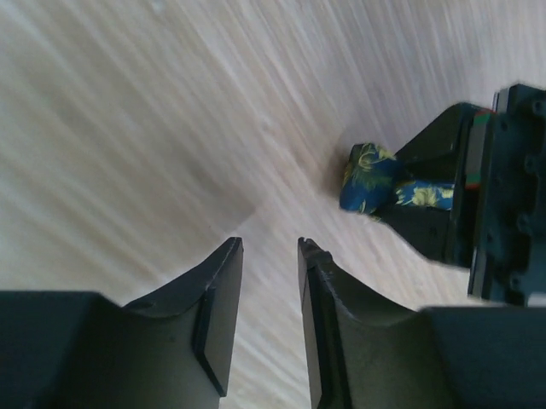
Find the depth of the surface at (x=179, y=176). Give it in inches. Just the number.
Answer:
5.8
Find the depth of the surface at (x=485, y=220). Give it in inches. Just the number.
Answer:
4.6
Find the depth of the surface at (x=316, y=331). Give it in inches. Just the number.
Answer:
3.8
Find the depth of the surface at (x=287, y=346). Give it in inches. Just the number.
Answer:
8.3
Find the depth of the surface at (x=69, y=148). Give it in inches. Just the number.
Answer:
4.8
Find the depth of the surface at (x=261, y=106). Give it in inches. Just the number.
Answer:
6.3
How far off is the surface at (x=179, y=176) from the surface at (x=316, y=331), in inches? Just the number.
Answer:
3.5
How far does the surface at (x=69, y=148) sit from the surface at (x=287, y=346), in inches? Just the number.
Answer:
6.5
